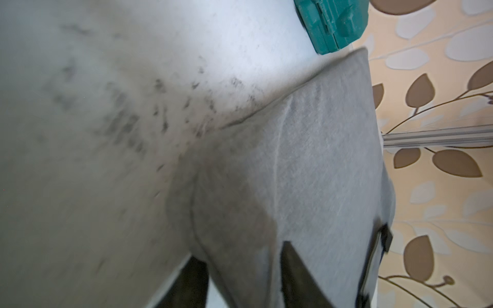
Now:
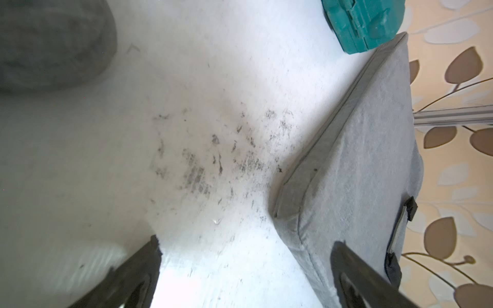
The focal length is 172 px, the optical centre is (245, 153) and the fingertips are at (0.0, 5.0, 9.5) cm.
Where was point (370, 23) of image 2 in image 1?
[339, 18]
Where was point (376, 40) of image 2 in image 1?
[345, 38]
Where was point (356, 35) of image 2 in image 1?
[326, 31]
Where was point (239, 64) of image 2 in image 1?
[200, 15]
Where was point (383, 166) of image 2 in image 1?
[348, 170]
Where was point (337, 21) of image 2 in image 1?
[307, 15]
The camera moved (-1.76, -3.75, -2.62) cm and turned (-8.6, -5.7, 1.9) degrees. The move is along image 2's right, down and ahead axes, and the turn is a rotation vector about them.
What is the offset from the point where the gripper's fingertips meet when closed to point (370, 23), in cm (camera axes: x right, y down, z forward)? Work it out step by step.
In image 1: (339, 18)
Lens distortion: small
Without the rotation = (339, 18) rotated by (8.6, 5.7, -1.9) degrees = (374, -46)
Shift in y = -46 − 23 = -69 px
Pixels from centre = -46 − 153 = -199 px
Depth = (focal length × move down − pixels from centre × move ahead) ÷ shift = (172 × (-3.75) − (-199) × (-2.62)) ÷ (-69) = (-645 − 521.38) ÷ (-69) = -1166.38 ÷ (-69) = 16.9 cm
Right of the camera ≈ 12.3 cm
Down from the camera ≈ -12.0 cm
From the fingertips = (right, down, depth) − fingertips = (12.3, -12.0, 16.9) − (0.0, 5.0, 9.5) = (12.3, -17.0, 7.4) cm
Would the fingertips close on that exact spot? no
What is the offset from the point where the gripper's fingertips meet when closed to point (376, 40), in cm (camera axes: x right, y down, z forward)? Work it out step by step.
In image 1: (345, 38)
Lens distortion: small
Without the rotation = (345, 38) rotated by (8.6, 5.7, -1.9) degrees = (380, -19)
Shift in y = -19 − 40 = -59 px
Pixels from centre = -19 − 153 = -172 px
Depth = (focal length × move down − pixels from centre × move ahead) ÷ shift = (172 × (-3.75) − (-172) × (-2.62)) ÷ (-59) = (-645 − 450.64) ÷ (-59) = -1095.64 ÷ (-59) = 18.6 cm
Right of the camera ≈ 14.2 cm
Down from the camera ≈ -11.4 cm
From the fingertips = (right, down, depth) − fingertips = (14.2, -11.4, 18.6) − (0.0, 5.0, 9.5) = (14.2, -16.4, 9.1) cm
Would the fingertips close on that exact spot? no
